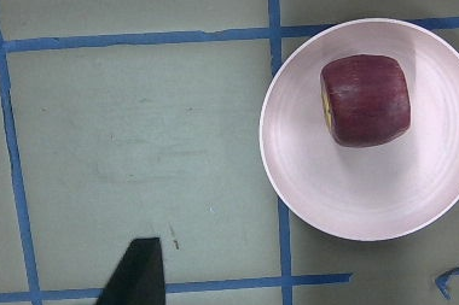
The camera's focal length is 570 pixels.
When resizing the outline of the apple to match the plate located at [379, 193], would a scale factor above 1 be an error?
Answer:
No
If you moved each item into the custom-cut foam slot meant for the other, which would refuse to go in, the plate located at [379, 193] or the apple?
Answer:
The plate
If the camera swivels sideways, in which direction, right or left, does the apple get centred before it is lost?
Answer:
Right
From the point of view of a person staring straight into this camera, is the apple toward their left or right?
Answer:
Left
